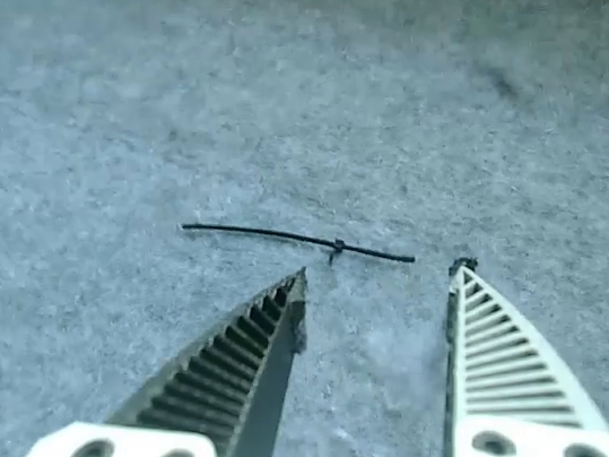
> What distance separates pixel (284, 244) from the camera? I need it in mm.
It's roughly 237 mm from the lens.
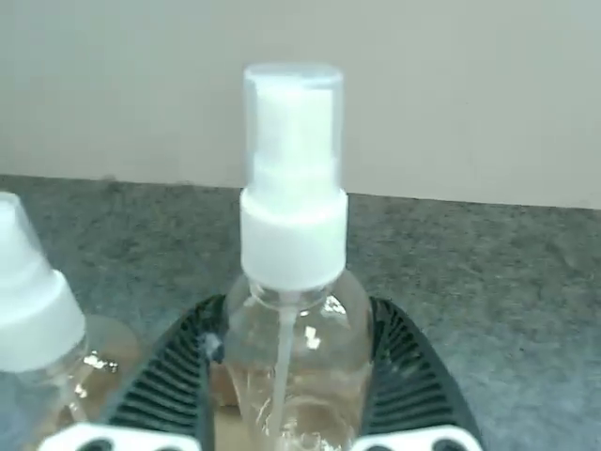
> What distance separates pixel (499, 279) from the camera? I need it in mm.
It's roughly 243 mm from the lens.
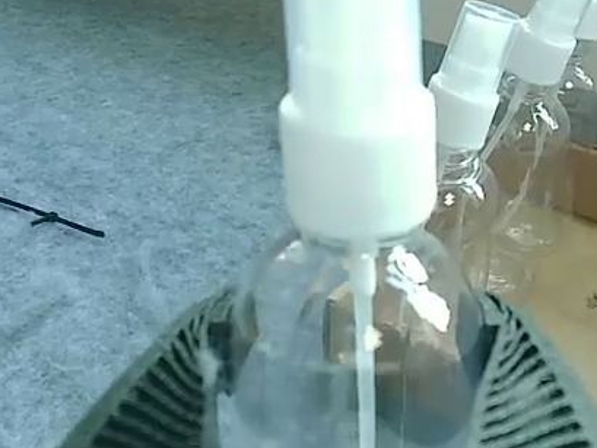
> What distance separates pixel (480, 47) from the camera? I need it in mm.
It's roughly 181 mm from the lens.
